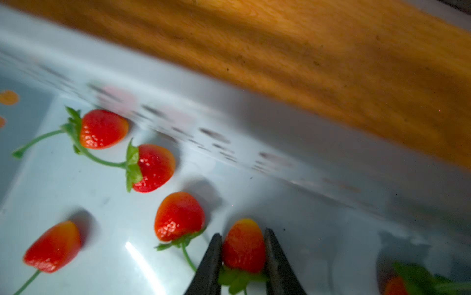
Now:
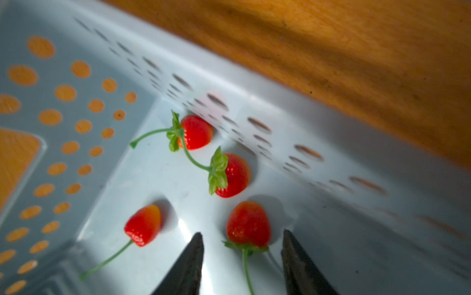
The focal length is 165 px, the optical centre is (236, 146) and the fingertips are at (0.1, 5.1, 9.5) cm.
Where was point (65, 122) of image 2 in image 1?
out of view
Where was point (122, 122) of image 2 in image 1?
[3, 130]
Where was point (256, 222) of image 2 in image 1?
[188, 211]
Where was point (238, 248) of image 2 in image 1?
[174, 245]
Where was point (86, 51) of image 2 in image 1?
out of view
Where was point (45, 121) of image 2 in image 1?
out of view
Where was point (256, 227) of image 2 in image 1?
[190, 216]
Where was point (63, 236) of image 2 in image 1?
out of view
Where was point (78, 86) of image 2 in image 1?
out of view
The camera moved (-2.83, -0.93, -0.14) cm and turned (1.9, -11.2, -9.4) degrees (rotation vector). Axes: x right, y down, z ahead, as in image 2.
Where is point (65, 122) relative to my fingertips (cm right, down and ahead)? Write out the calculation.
Match in image 1: out of view, so can't triangulate
Estimated depth: about 9.6 cm
Right of the camera = (x - centre x) * depth / focal length = (65 - 236) * 9.6 / 165 = -9.9 cm
Down from the camera = (y - centre y) * depth / focal length = (122 - 146) * 9.6 / 165 = -1.4 cm
From the fingertips = (right, down, depth) - fingertips = (-9.9, -1.4, 9.6) - (0.1, 5.1, 9.5) = (-10.0, -6.5, 0.1) cm
If I closed now, would that point be between the fingertips? no
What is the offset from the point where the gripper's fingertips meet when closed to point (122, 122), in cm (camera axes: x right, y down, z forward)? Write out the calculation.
Match in image 1: (3, 130)
Lens distortion: small
Without the rotation = (3, 130) rotated by (-1.9, 11.2, 9.4) degrees = (84, 110)
Parallax in x = 84 - 122 = -38 px
Pixels from centre = 84 - 236 = -152 px
Depth = (focal length * move right - pixels from centre * move ahead) / parallax = (165 * (-2.83) - (-152) * (-0.14)) / (-38) = (-466.95 - 21.28) / (-38) = -488.23 / (-38) = 12.8 cm
Right of the camera = (x - centre x) * depth / focal length = (122 - 236) * 12.8 / 165 = -8.8 cm
Down from the camera = (y - centre y) * depth / focal length = (122 - 146) * 12.8 / 165 = -1.9 cm
From the fingertips = (right, down, depth) - fingertips = (-8.8, -1.9, 12.8) - (0.1, 5.1, 9.5) = (-8.9, -7.0, 3.3) cm
If I closed now, would that point be between the fingertips? no
